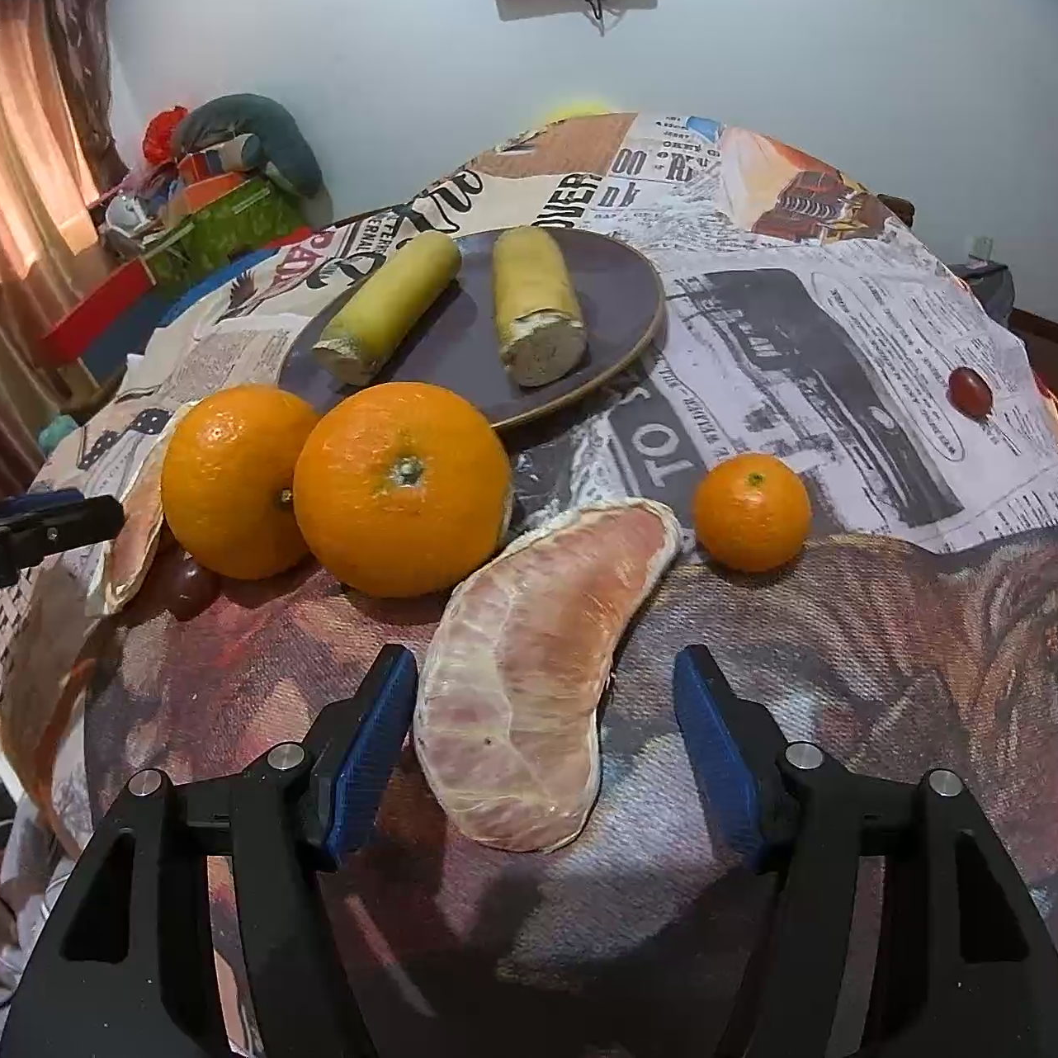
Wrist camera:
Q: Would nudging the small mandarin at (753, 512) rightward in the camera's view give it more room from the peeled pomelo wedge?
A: yes
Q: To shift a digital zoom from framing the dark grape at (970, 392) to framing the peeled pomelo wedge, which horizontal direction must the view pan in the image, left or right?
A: left
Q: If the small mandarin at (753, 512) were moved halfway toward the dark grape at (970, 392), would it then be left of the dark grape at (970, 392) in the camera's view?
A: yes
